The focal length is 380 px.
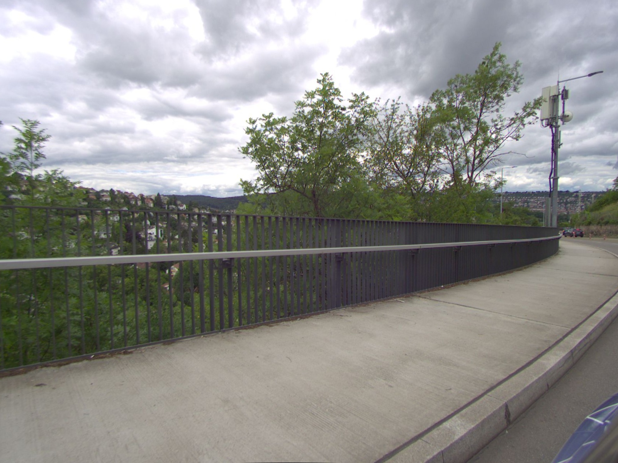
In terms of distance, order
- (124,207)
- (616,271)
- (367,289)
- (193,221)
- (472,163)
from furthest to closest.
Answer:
(472,163), (616,271), (367,289), (193,221), (124,207)

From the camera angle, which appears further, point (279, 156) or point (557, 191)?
point (557, 191)

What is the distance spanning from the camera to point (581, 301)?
23.4 ft

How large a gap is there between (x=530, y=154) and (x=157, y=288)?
38.8 feet

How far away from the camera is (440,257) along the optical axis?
8.02 metres

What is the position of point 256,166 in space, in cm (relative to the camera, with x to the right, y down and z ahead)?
(-112, -132, 801)

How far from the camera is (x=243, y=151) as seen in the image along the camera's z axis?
8.21 metres

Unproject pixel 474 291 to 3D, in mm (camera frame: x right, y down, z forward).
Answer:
(3158, 1100, 7515)

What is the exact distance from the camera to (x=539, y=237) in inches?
532

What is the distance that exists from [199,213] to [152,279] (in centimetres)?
295

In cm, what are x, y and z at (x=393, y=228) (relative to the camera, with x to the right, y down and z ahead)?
(144, -5, 667)

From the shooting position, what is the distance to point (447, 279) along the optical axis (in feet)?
27.0

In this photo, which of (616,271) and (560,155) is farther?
(560,155)

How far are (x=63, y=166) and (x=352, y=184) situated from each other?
5704mm

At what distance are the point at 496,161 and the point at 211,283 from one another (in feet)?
41.6

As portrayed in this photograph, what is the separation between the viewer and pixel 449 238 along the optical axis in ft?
27.1

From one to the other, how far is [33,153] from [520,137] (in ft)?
45.2

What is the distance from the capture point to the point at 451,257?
8377 mm

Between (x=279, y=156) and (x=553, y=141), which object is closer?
(x=279, y=156)

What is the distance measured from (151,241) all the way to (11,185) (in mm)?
2495

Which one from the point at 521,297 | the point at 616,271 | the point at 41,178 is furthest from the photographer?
the point at 616,271

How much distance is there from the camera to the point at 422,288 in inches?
291

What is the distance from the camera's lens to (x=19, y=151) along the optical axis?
4.54m
